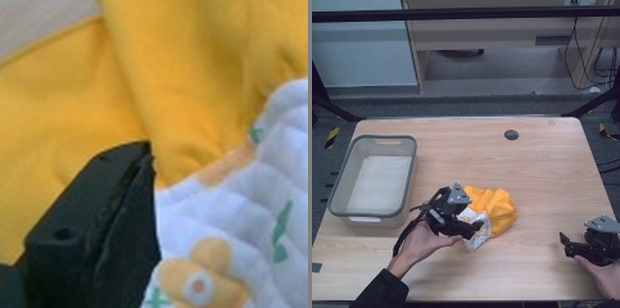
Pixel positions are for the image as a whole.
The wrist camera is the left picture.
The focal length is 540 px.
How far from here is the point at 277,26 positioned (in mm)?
129

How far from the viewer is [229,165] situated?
158 mm

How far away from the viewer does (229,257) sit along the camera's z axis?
0.478 ft

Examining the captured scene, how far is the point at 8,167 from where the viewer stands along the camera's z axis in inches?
7.35

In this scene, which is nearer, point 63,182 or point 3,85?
point 63,182

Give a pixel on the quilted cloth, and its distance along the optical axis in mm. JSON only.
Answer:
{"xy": [284, 286], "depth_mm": 116}

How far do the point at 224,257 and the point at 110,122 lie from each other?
0.064 meters

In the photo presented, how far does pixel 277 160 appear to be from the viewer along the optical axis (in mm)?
131

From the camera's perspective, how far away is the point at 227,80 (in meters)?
0.161

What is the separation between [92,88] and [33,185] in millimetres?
39

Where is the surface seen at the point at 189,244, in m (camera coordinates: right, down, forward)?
(0.011, 0.026, 0.154)

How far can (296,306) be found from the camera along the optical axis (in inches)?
4.37

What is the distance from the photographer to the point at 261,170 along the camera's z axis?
0.140m

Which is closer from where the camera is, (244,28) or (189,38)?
(244,28)

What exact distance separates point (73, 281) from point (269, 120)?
79 millimetres

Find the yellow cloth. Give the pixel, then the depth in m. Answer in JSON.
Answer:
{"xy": [271, 13], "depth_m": 0.130}

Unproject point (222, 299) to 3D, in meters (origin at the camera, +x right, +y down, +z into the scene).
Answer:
(0.019, 0.039, 0.146)

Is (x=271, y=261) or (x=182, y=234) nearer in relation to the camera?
(x=271, y=261)

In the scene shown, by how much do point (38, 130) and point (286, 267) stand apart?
104 mm
